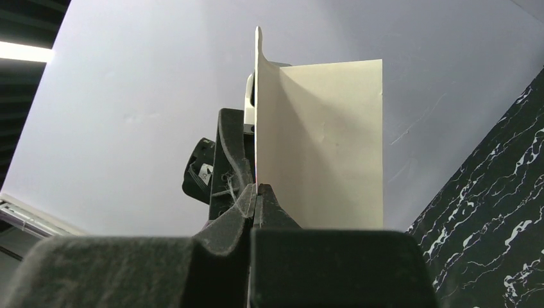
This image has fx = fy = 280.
Q: What's the depth of point <514, 211> in this frame?
A) 64.2 centimeters
B) 45.8 centimeters
A: B
Q: Guess how far point <204, 174> is from the lens.
A) 15.6 centimeters
B) 30.9 centimeters
C) 7.9 centimeters
A: B
Q: How far is point <42, 197> from where the picture was taken?
A) 14.0 centimeters
B) 43.0 centimeters
C) 24.6 centimeters
D) 75.3 centimeters
A: D
Q: closest to cam between point <308, 277> and point <463, 202>?
A) point <308, 277>
B) point <463, 202>
A: A
Q: Estimate the distance between the camera and point <144, 138>.
A) 149.1 centimeters
B) 69.3 centimeters
C) 101.7 centimeters
D) 218.7 centimeters
A: B
Q: How far back from the lens is point <160, 48>?
A) 32.8 centimeters
B) 17.0 centimeters
C) 63.1 centimeters
A: C
